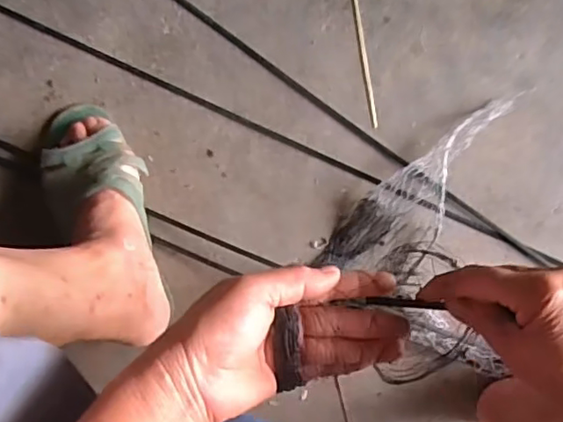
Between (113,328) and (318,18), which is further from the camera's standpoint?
(318,18)

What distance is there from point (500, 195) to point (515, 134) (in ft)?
0.21

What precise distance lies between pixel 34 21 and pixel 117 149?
15.5cm

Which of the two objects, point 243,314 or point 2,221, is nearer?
point 243,314

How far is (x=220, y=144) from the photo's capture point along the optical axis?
0.61 meters

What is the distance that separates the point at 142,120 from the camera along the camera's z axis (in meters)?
0.61

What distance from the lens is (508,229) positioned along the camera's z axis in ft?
1.97

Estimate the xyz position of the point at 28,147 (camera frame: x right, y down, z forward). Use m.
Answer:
(-0.243, -0.060, 0.616)

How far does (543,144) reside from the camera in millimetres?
610

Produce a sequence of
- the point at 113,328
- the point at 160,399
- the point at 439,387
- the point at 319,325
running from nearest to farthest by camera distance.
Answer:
1. the point at 160,399
2. the point at 319,325
3. the point at 113,328
4. the point at 439,387

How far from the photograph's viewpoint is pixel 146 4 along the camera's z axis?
2.032 ft

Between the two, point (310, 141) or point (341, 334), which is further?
point (310, 141)

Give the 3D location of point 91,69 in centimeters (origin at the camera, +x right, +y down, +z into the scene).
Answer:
(-18.1, -13.5, 61.7)

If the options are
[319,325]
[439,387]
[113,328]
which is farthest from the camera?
[439,387]

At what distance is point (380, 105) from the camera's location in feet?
2.01

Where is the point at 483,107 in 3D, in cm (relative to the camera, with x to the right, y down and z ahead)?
(20.5, -10.4, 60.7)

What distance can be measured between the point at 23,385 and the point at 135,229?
0.801 ft

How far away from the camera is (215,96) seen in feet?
2.01

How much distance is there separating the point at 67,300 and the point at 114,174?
0.467ft

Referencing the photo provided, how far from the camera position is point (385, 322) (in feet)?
1.20

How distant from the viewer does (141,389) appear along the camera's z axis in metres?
0.31

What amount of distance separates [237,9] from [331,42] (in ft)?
0.32

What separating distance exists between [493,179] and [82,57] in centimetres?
42.3
